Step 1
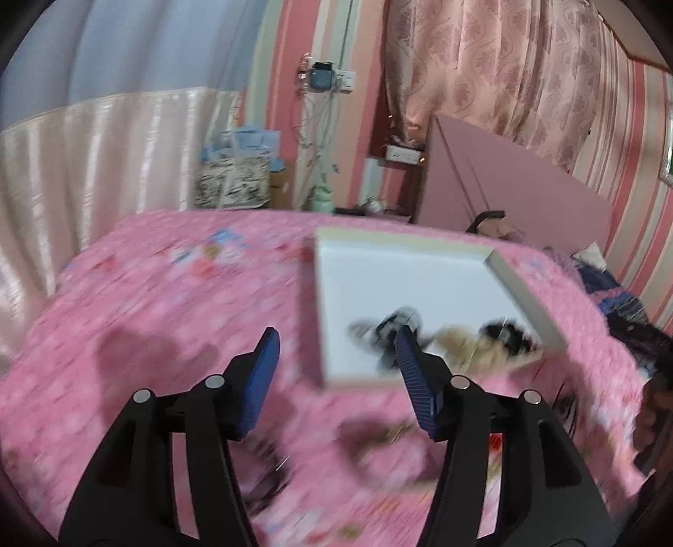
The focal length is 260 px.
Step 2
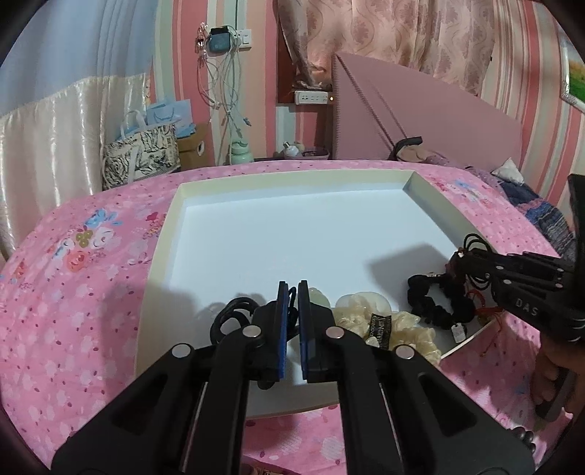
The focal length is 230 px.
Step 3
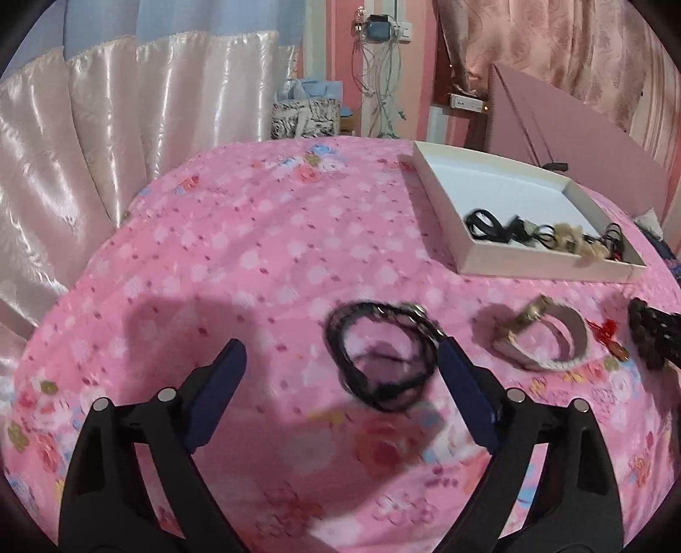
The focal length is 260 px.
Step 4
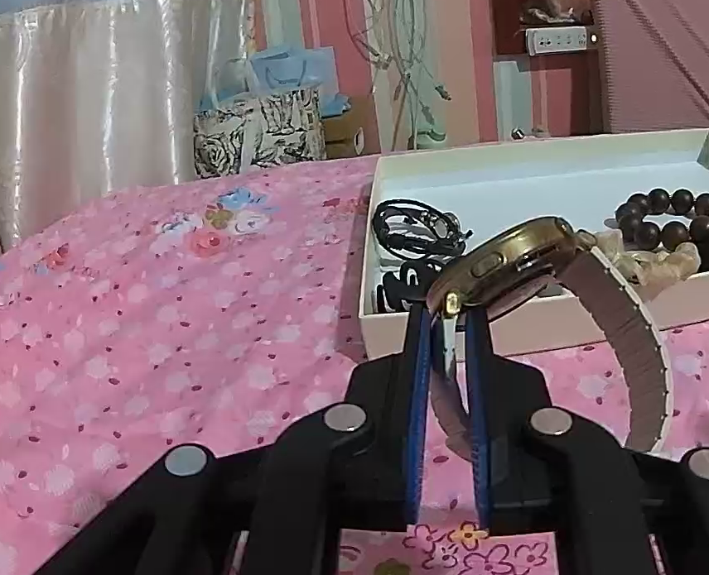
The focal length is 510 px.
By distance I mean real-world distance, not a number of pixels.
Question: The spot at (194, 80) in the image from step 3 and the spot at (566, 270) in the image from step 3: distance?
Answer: 22.9 inches

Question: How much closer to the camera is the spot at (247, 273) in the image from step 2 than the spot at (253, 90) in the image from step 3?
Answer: 9.6 inches

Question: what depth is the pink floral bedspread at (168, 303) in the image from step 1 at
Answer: 9.4 inches

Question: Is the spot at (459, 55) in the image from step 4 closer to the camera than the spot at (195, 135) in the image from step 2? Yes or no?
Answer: no

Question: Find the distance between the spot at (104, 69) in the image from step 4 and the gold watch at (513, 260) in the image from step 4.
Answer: 24.5 inches

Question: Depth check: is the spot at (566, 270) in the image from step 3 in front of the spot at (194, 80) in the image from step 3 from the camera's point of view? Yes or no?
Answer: yes

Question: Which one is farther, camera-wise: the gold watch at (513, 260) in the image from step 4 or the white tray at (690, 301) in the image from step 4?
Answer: the white tray

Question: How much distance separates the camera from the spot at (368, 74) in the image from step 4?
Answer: 43.5 inches

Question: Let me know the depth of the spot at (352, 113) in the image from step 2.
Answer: 32.4 inches

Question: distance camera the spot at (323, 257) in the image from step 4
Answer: 14.5 inches

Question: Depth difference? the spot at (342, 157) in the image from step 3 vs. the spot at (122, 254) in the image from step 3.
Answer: 6.2 inches

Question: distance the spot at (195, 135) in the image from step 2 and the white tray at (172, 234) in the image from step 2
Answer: 25.3 inches

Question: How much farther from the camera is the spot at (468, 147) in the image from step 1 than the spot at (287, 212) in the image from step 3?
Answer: 27.2 inches

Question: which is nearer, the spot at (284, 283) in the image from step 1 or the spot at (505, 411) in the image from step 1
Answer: the spot at (505, 411) in the image from step 1

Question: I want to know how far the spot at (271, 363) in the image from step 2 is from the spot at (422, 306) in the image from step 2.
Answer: 5.5 inches

